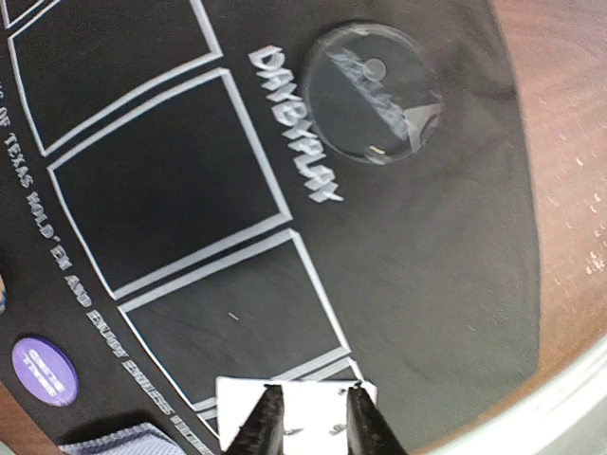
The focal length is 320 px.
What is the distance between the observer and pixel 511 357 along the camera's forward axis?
6.92 inches

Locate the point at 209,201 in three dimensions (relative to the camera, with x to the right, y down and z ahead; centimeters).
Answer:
(-4.4, -1.5, 13.0)

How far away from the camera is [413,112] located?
5.04 inches

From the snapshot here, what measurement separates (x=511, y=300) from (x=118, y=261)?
21.4 centimetres

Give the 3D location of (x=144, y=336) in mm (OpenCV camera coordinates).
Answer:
(-84, 50, 139)

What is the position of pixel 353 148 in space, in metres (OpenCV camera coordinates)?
(0.017, -0.038, 0.132)

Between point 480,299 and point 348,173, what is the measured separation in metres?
0.10

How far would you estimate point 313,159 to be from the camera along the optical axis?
0.13 m

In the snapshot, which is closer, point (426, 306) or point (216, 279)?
point (216, 279)

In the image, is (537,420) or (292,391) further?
(537,420)

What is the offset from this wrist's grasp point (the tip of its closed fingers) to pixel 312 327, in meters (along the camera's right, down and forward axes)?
(-0.001, -0.008, 0.059)

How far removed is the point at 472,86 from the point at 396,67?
42 mm

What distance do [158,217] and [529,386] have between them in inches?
12.16

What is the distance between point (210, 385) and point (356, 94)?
158 millimetres

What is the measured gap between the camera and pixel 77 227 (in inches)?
4.75

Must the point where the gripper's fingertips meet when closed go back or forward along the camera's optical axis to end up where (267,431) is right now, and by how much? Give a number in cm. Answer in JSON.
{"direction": "back", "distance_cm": 2.7}

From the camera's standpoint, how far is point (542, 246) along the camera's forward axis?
0.573ft

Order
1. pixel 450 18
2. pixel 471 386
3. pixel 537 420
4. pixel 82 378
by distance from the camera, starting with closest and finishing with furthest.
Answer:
pixel 450 18 → pixel 82 378 → pixel 471 386 → pixel 537 420

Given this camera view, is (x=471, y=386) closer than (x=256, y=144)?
No

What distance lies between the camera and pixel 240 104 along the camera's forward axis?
12.1 cm

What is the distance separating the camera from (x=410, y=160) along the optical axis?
0.14 m

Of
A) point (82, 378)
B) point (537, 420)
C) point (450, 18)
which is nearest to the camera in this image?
point (450, 18)

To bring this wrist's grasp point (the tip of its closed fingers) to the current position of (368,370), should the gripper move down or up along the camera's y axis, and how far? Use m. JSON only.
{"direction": "down", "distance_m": 0.020}

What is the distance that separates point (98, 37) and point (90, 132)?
44 millimetres

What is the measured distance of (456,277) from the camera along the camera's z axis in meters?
0.16

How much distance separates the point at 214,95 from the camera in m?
0.12

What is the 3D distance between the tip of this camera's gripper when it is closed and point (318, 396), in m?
0.07
